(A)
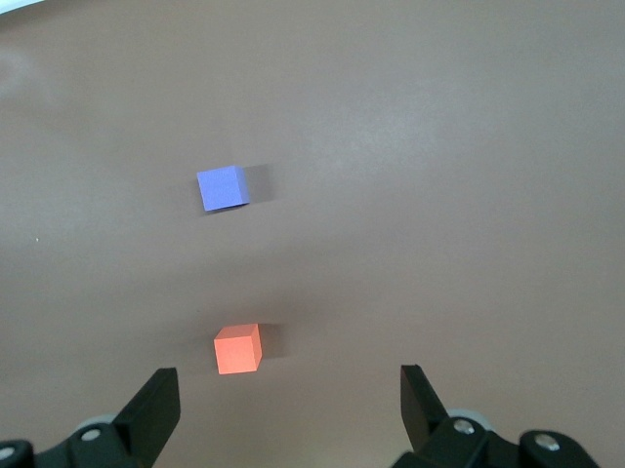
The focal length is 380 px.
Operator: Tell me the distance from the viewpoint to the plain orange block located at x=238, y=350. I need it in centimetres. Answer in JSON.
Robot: {"answer_cm": 60.9}
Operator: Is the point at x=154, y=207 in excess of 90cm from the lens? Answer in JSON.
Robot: {"answer": false}
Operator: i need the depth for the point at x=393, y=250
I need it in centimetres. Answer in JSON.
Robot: {"answer_cm": 64.3}
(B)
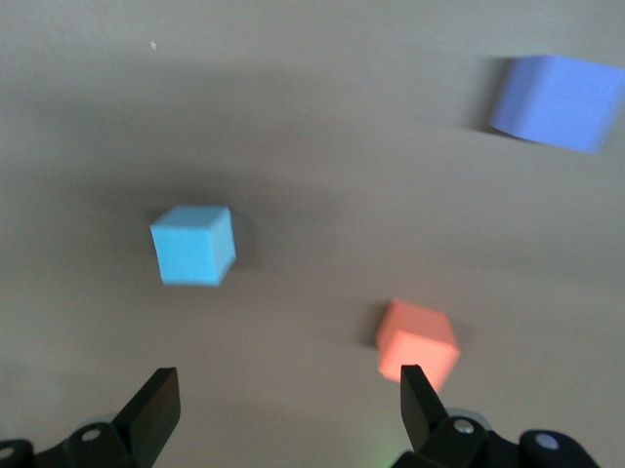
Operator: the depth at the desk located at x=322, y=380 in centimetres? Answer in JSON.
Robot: {"answer_cm": 49.8}
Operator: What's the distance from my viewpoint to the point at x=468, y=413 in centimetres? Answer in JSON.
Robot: {"answer_cm": 49.7}
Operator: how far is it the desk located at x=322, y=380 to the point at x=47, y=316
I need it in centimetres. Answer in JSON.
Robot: {"answer_cm": 37.6}
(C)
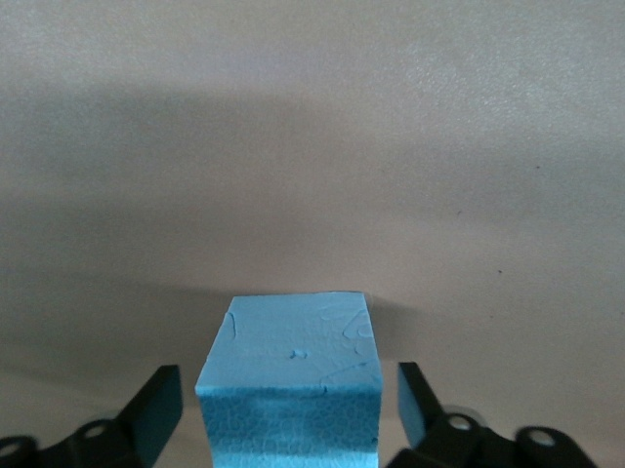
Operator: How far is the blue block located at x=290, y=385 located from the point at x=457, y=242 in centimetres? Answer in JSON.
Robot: {"answer_cm": 9.3}
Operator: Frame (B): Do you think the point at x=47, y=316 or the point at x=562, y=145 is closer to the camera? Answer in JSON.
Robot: {"answer": "point at x=562, y=145"}
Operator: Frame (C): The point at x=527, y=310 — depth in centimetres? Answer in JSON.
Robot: {"answer_cm": 17.2}
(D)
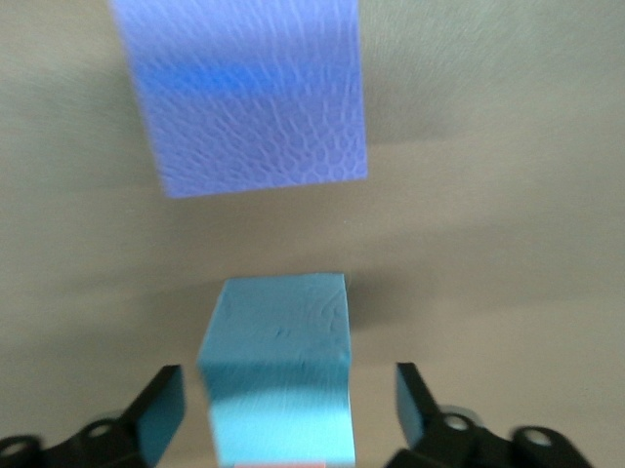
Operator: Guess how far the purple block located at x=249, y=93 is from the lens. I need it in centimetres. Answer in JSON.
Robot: {"answer_cm": 9.8}
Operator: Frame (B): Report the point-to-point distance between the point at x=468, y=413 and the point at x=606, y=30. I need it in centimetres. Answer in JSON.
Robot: {"answer_cm": 44.9}
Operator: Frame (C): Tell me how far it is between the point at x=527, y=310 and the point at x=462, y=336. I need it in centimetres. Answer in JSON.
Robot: {"answer_cm": 3.2}
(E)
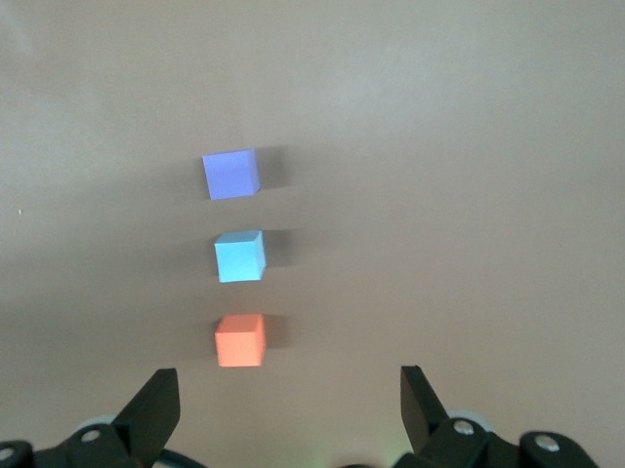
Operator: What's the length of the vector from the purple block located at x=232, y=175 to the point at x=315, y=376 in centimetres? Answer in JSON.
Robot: {"answer_cm": 38.8}
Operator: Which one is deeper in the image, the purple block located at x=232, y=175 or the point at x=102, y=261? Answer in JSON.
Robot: {"answer": "point at x=102, y=261"}
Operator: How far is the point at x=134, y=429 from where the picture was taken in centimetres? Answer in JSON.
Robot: {"answer_cm": 11.4}
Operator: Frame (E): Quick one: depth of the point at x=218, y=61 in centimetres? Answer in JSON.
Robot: {"answer_cm": 52.5}
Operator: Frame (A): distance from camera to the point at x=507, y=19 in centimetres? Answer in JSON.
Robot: {"answer_cm": 58.6}
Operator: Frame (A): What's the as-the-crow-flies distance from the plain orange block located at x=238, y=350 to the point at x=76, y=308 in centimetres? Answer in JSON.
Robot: {"answer_cm": 31.6}
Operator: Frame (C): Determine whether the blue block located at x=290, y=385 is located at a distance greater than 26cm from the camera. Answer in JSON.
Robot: {"answer": false}
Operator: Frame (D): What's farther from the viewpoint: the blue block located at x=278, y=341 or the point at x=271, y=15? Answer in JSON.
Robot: {"answer": "blue block located at x=278, y=341"}
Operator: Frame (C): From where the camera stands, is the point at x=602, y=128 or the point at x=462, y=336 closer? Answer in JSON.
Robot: {"answer": "point at x=602, y=128"}
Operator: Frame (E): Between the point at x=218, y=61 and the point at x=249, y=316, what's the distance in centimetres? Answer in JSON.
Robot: {"answer_cm": 39.4}
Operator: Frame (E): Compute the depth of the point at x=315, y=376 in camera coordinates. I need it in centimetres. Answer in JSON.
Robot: {"answer_cm": 67.3}
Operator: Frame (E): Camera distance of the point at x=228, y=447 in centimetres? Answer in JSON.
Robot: {"answer_cm": 72.4}
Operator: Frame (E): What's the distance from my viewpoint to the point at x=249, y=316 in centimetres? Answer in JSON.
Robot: {"answer_cm": 63.2}
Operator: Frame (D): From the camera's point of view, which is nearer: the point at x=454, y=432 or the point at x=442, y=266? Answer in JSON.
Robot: {"answer": "point at x=454, y=432"}
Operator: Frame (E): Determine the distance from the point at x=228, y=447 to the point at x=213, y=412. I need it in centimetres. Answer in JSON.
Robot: {"answer_cm": 8.4}
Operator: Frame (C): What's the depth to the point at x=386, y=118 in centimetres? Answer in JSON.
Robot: {"answer_cm": 14.6}
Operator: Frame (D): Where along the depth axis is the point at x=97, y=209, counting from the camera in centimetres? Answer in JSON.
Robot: {"answer_cm": 17.5}
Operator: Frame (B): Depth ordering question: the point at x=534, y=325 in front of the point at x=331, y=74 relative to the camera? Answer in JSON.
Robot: {"answer": false}
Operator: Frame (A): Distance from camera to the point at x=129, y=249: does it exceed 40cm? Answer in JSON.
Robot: {"answer": true}
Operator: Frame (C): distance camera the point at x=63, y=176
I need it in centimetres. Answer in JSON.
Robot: {"answer_cm": 15.5}
